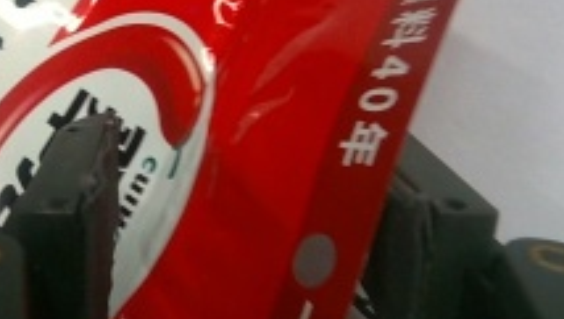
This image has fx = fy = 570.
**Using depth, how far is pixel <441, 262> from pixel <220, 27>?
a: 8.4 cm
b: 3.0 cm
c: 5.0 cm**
a

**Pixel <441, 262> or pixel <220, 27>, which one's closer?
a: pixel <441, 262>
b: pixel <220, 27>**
a

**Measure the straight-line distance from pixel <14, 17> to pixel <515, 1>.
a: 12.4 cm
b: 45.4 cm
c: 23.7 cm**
a

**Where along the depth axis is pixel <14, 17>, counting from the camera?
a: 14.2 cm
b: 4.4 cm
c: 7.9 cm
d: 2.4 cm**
a

